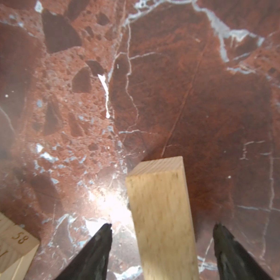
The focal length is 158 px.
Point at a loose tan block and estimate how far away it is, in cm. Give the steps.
Position in the image: (160, 199)
Edges: (134, 226), (192, 217)
Apparent size = sqrt((192 - 134)^2 + (226 - 217)^2) = 59 px
True size ≈ 2.9 cm
Distance = focal length * true size / apparent size = 158 * 2.9 / 59 = 7.8 cm
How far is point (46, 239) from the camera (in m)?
0.13
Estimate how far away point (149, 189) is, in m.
0.08
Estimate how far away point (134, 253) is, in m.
0.12
